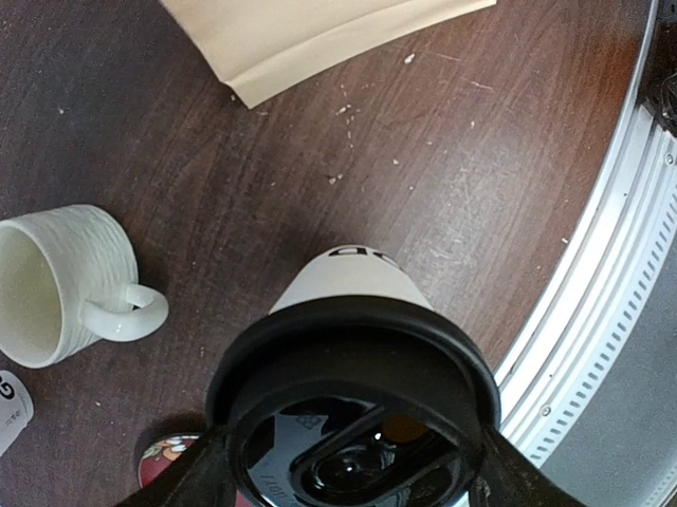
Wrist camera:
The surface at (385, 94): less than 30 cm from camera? yes
